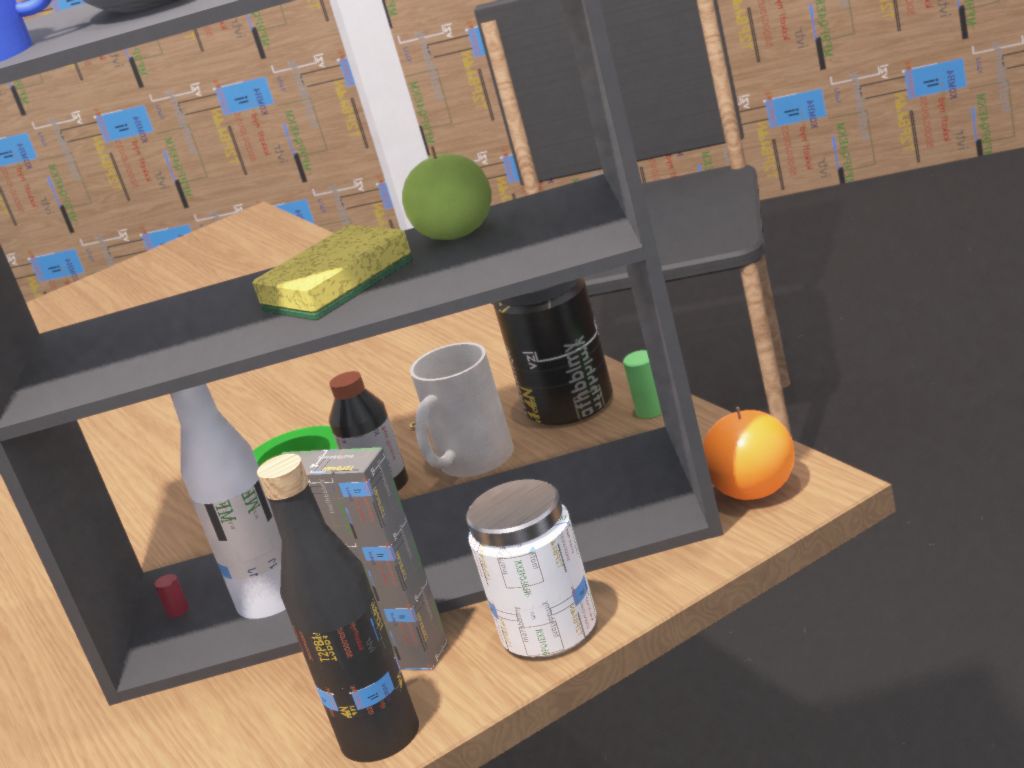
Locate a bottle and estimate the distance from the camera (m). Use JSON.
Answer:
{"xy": [337, 622], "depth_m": 1.033}

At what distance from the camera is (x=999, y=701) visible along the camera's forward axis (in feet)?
6.731

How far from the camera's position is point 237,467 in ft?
4.004

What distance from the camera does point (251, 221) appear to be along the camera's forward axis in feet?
7.523

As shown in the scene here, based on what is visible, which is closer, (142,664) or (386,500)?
(386,500)

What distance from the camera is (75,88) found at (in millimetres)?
3930

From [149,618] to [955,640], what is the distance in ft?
4.244

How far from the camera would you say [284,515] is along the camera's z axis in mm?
1012

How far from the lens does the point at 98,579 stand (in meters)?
1.263

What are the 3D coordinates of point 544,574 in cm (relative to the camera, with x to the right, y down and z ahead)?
(2.4, 13.8, 110.5)

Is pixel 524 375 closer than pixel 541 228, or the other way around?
pixel 541 228

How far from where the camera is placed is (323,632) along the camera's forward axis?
1.035m

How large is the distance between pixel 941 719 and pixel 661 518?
3.213 feet

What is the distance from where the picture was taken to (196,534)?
57.32 inches

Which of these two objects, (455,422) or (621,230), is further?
(455,422)

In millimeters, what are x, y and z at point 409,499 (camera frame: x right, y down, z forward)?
(-93, 105, 1388)

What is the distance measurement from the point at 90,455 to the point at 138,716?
24.8 centimetres

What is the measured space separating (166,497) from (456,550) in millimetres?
395
